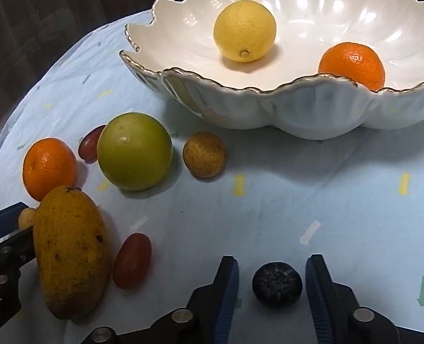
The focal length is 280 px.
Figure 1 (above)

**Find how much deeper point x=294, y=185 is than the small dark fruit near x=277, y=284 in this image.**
Around 4.1 cm

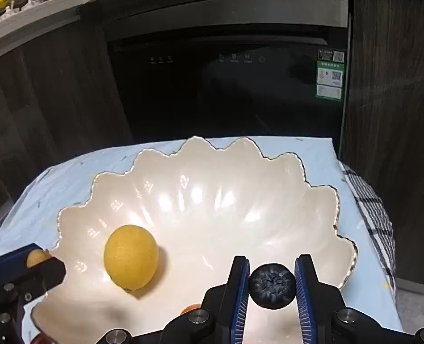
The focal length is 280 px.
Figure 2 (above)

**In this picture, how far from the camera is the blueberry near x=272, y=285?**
Around 10.0 cm

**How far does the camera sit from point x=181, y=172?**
Around 32.0 cm

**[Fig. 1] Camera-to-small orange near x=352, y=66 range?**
Around 14.0 cm

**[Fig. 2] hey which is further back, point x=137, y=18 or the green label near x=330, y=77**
Point x=137, y=18

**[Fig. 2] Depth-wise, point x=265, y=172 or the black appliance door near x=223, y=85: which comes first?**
Point x=265, y=172

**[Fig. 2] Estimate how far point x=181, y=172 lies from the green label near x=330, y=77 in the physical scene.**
Around 27.0 cm

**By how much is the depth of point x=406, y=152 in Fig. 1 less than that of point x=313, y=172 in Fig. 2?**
18.3 cm

